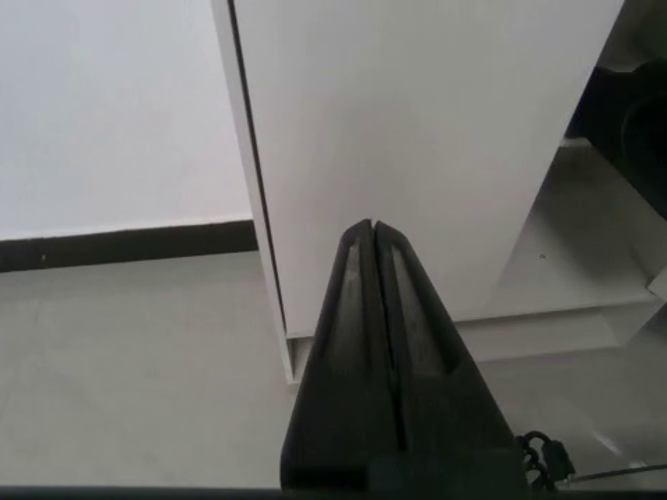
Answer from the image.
Input: Does this frame include the floor?
Output: yes
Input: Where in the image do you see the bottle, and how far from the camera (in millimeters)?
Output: I can't tell, because I don't see any bottle.
